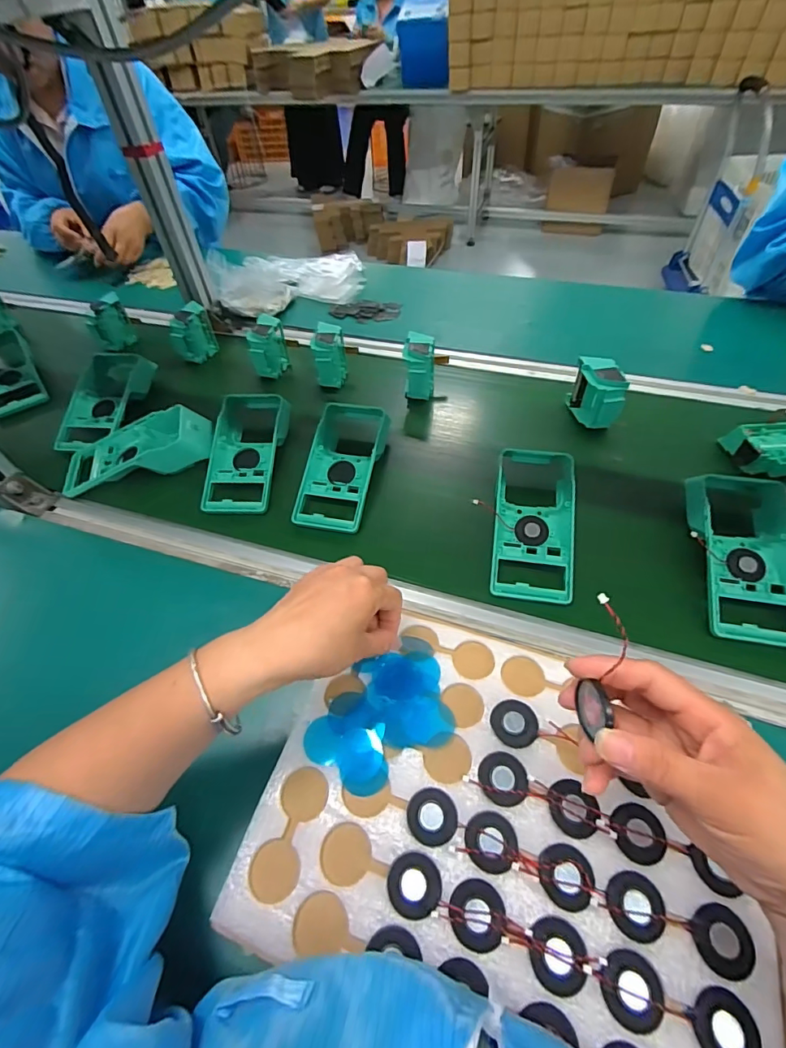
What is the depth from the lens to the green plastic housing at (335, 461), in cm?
57.5
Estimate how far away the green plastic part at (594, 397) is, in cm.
60.8
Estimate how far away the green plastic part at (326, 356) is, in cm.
69.0
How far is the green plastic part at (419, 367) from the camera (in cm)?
66.1
